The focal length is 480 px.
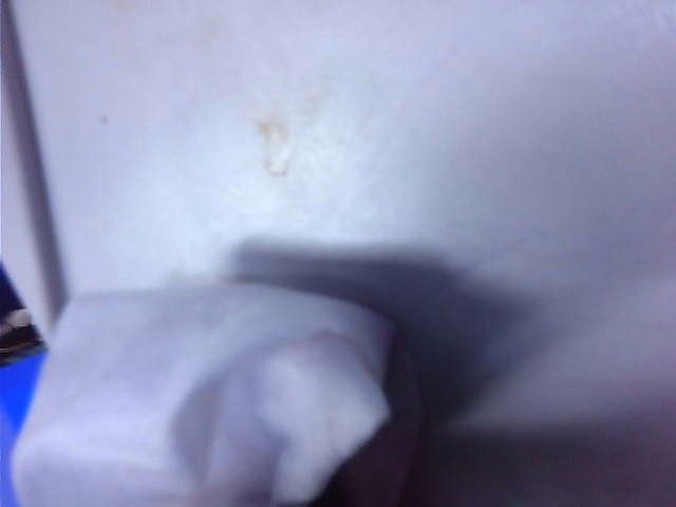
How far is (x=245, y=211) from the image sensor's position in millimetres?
97

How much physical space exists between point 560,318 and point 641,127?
0.029 m

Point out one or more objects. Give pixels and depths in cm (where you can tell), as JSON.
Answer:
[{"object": "wet wipes", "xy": [211, 412]}, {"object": "table", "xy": [475, 127], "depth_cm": 7.0}]

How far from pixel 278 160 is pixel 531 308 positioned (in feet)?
0.167

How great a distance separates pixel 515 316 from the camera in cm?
7.7

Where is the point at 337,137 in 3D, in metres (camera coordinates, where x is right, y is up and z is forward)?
(-0.001, 0.020, 0.082)

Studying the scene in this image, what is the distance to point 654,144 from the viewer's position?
0.061 meters

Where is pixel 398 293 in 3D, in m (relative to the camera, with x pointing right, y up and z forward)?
(0.010, -0.007, 0.086)

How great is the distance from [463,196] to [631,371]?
0.035m

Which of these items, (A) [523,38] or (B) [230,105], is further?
(B) [230,105]

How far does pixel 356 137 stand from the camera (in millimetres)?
80

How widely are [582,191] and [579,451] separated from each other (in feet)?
0.143

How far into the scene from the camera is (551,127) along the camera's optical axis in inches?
2.59

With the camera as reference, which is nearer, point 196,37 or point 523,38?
point 523,38

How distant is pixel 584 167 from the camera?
65 millimetres

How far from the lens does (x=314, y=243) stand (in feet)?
0.297

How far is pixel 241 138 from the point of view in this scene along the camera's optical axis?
92 millimetres
